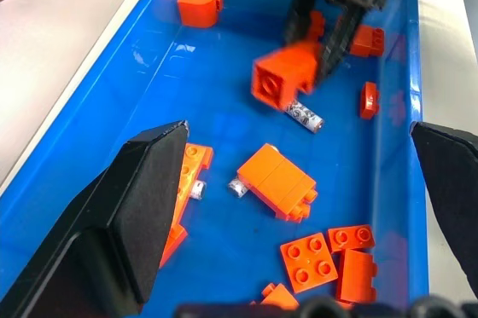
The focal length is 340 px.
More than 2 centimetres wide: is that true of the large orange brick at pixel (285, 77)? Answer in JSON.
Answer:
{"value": true}
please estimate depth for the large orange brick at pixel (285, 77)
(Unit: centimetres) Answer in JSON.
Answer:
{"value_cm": 24}
